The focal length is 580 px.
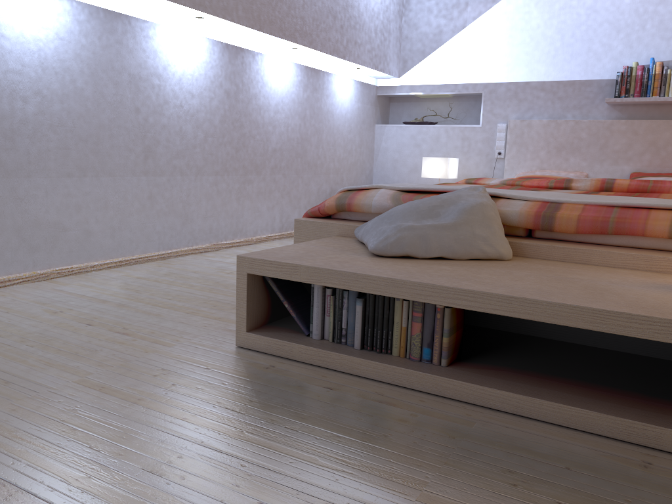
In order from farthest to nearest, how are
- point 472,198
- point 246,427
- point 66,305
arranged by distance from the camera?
point 66,305 > point 472,198 > point 246,427

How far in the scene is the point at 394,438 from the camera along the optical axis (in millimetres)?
1327

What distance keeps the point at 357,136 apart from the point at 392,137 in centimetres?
40

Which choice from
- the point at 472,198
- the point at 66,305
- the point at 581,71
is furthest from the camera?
the point at 581,71

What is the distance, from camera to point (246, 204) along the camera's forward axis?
4.01m

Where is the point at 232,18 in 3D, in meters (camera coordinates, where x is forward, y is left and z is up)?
(3.36, 0.60, 1.35)

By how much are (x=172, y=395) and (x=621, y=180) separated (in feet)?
10.2

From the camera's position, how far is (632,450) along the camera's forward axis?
131cm

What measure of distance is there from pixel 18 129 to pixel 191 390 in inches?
67.2

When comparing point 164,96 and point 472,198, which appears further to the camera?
point 164,96

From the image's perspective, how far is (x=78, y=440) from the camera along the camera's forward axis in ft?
4.14

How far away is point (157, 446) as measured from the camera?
1248mm

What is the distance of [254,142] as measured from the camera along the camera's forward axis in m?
4.02

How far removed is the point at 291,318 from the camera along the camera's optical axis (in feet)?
6.77

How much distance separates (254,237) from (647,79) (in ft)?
10.0

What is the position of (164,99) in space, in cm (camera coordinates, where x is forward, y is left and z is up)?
(327, 97, 86)

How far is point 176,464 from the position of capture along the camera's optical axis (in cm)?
118

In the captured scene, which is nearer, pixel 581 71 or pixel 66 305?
pixel 66 305

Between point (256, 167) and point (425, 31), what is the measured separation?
225cm

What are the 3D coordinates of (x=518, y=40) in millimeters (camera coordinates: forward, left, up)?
(4832, -1512, 1757)

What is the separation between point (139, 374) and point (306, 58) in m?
3.36

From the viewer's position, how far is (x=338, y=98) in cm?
493

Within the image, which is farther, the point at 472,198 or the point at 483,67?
the point at 483,67
